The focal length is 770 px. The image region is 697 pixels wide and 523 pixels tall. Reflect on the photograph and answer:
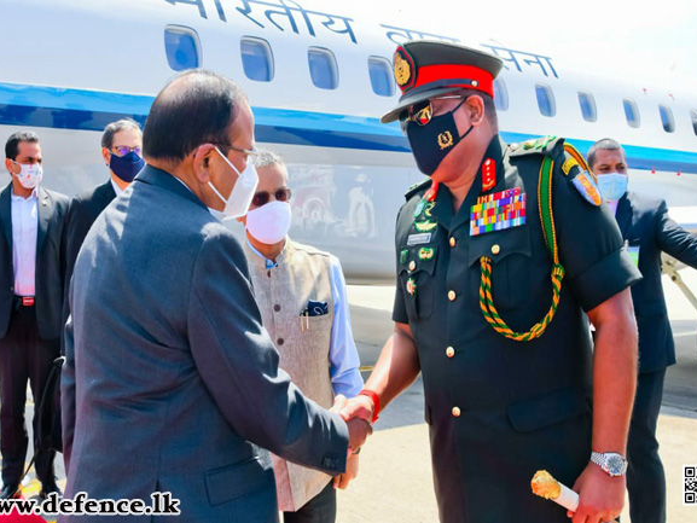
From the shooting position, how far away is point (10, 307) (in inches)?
170

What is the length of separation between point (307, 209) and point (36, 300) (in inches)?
140

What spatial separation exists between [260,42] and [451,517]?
5.68 meters

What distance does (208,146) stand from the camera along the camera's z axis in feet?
5.54

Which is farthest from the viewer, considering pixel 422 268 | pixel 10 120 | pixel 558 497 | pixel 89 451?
pixel 10 120

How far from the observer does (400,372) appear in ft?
8.21

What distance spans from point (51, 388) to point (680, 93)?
1116 centimetres

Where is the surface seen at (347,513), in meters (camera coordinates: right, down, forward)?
(-0.01, 1.40, 4.23)

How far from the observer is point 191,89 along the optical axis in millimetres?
1670

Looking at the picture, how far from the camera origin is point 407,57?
2398mm

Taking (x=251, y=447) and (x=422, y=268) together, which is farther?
(x=422, y=268)

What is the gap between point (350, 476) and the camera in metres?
2.49

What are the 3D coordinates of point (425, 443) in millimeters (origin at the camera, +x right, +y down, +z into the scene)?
(555, 1309, 5495)

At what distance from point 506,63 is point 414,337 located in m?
7.89

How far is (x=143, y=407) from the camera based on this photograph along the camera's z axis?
1552 mm

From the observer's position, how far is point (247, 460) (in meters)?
1.68

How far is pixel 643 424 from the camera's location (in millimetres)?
3493

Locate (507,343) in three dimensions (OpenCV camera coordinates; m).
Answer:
(0.44, 0.23, 2.12)

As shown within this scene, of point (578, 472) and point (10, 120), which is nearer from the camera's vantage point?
point (578, 472)

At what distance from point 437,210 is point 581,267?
55cm

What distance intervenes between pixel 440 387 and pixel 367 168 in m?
5.74

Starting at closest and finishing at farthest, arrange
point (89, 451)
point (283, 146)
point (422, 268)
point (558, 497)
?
point (89, 451) < point (558, 497) < point (422, 268) < point (283, 146)
